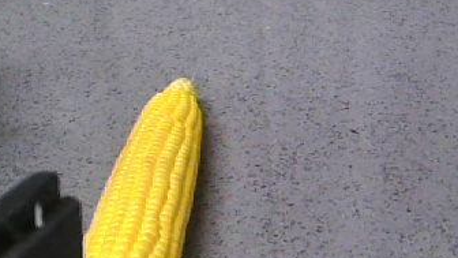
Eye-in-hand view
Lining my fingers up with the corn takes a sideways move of 8 centimetres left.
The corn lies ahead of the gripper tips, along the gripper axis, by 17 centimetres.
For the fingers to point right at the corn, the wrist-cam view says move down.
